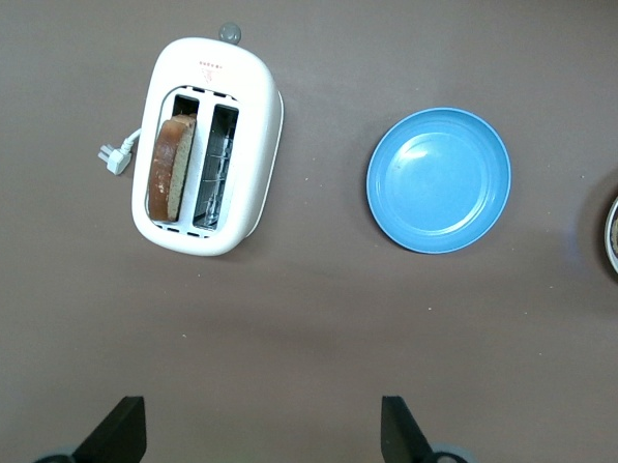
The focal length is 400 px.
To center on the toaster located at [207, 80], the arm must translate left.
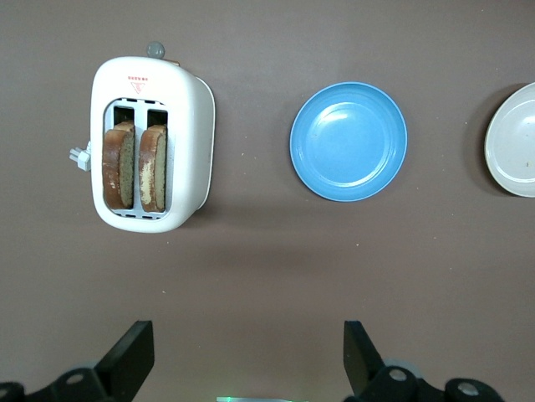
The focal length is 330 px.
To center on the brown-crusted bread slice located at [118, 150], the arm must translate left.
